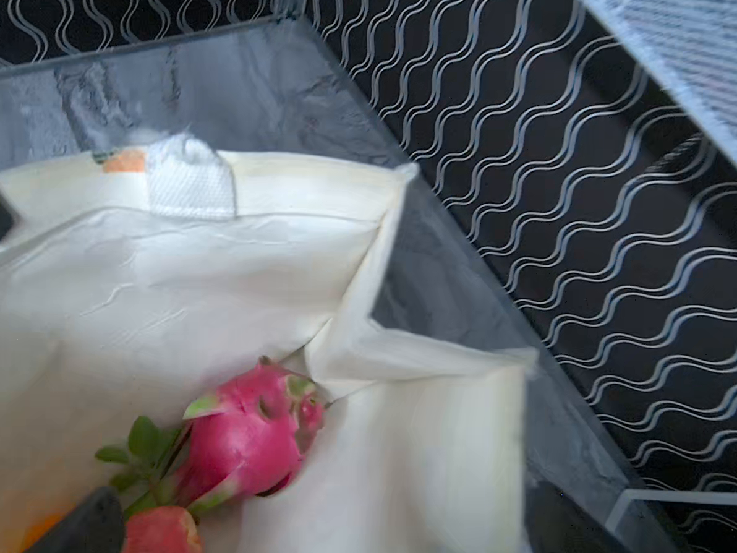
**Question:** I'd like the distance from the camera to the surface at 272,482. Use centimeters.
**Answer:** 30.3 cm.

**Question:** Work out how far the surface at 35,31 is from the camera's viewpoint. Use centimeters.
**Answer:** 46.4 cm.

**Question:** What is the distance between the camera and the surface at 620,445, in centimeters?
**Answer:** 56.3 cm.

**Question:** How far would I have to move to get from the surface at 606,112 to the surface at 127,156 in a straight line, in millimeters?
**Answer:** 443 mm.

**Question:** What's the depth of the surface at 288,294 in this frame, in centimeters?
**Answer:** 26.6 cm.

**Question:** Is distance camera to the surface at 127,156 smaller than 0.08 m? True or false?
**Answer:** False.

